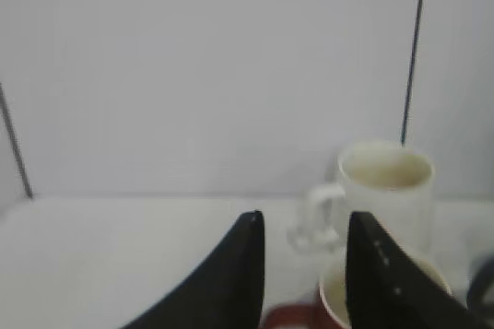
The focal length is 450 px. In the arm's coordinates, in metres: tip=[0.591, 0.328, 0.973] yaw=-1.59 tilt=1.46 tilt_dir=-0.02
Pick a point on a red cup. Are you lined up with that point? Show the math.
Red cup: pixel (324, 317)
Spot straight below the gripper: below the image
Offset right in the image ≈ 0.019 m
Offset up in the image ≈ 0.088 m
Image right, in the arm's axes = (cos(yaw), sin(yaw)) = (cos(-1.59), sin(-1.59)) = (-0.019, -1.000)
Image up, in the arm's axes = (-sin(yaw), cos(yaw)) = (1.000, -0.019)
Move = offset right × image right + offset up × image up = 0.019 × (-0.019, -1.000) + 0.088 × (1.000, -0.019) = (0.088, -0.021) m
Target = tip + move = (0.591, 0.328) + (0.088, -0.021) = (0.679, 0.307) m
Length of the move = √(0.088² + (-0.021)²) = 0.090 m
Lined up (within 0.02 m)? 0.090 ≥ 0.02, so no
